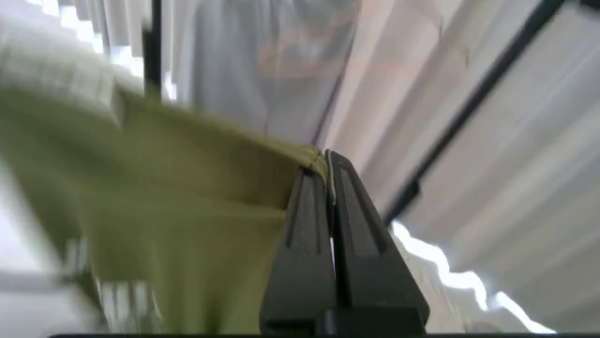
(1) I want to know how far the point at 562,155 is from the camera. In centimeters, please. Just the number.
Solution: 96.5
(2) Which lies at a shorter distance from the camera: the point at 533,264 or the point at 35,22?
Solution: point at 533,264
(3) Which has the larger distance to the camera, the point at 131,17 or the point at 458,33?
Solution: point at 131,17
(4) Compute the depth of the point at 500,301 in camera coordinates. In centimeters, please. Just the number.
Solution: 133.8
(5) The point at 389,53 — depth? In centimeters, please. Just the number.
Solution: 110.2
